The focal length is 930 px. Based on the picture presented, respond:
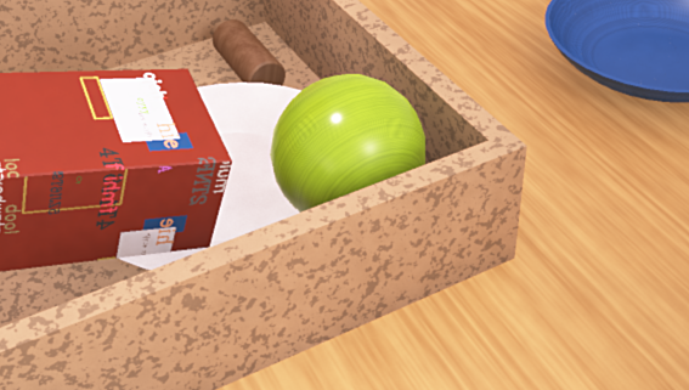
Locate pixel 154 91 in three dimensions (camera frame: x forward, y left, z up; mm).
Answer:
(469, 97, 53)

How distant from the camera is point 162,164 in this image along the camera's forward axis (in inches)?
16.97

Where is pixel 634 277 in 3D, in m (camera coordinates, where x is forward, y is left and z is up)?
(0.475, -0.148, -0.042)

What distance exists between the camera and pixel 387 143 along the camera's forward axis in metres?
0.435

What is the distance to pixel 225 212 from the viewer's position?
0.514 m

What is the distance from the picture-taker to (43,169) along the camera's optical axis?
1.335 feet

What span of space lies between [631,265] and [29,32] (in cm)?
39.5

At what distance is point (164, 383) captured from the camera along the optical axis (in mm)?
412

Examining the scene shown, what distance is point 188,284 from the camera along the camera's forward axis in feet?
1.259

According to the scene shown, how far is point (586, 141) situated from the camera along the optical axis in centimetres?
56.1

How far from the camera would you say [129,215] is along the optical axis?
1.460 feet

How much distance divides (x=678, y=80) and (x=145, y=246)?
0.357 metres

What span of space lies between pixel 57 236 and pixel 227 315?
0.312 ft
